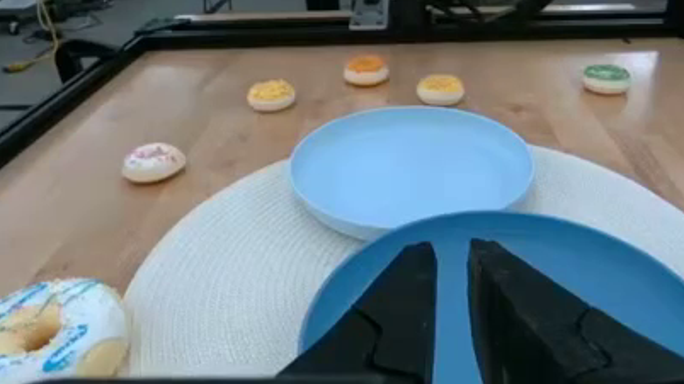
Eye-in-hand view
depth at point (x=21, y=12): 380.7 centimeters
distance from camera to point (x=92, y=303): 30.8 centimeters
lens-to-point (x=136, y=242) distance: 40.2 centimeters
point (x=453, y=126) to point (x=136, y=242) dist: 27.2 centimeters
